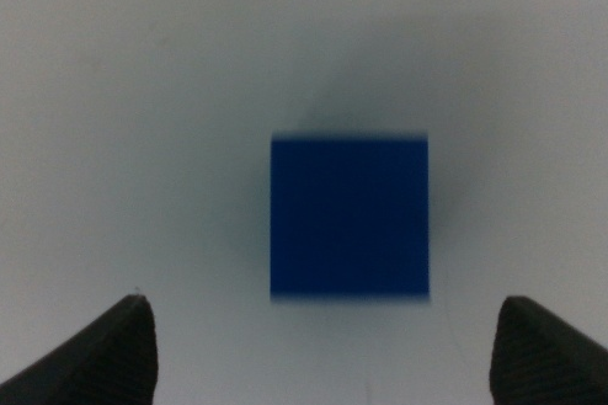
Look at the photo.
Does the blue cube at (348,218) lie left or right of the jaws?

right

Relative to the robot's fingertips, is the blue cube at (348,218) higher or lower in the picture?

higher

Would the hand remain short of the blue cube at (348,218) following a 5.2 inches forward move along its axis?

no

